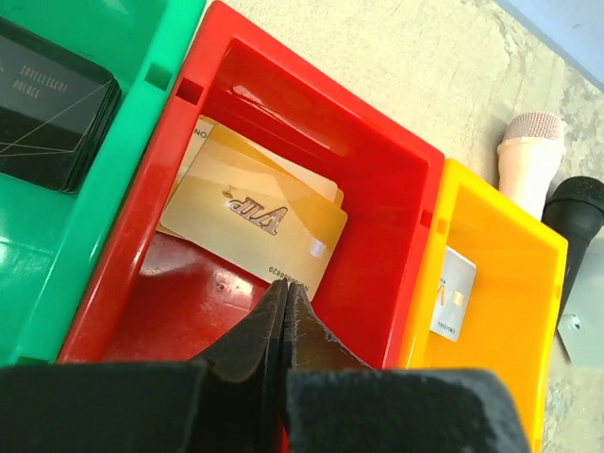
Q1. Shifting the tan-gold credit card @ (246, 211) which way, left or right in the camera view, would widen the horizontal gap between it and the pale silvery-grey VIP credit card @ (458, 274)?
A1. Left.

Q2. If every pixel's x is replaced by the image width minus x, which side of the pale silvery-grey VIP credit card @ (458, 274) does the tan-gold credit card @ (246, 211) land on, right or left?
A2. Right.

